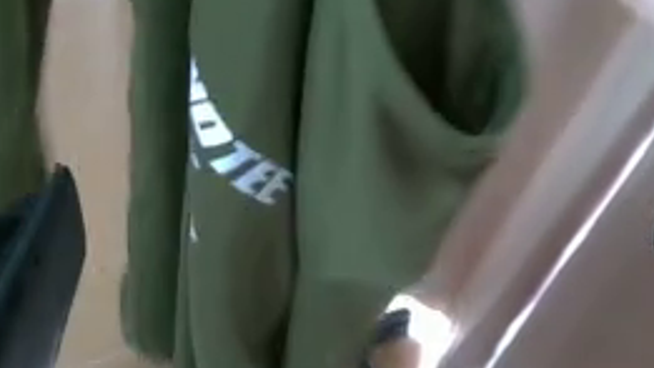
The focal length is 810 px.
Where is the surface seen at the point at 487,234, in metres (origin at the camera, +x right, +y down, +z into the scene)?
(0.188, 0.061, 0.961)

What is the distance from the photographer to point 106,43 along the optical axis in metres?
1.45

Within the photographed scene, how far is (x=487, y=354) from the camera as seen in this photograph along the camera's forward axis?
106.2cm

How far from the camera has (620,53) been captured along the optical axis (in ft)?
2.33

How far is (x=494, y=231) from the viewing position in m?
0.95

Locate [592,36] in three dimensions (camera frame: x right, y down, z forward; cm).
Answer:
(23.1, -12.8, 72.3)

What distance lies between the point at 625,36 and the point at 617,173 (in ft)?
0.45

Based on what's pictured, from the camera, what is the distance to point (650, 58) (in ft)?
2.28

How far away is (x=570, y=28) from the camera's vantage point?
743mm

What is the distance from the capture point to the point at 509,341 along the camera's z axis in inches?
39.91

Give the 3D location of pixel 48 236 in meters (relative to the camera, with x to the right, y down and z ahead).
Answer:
(-0.046, 0.009, 0.132)

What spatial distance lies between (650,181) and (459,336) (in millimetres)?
422

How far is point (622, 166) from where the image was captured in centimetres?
76.4

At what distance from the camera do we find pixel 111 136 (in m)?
1.30
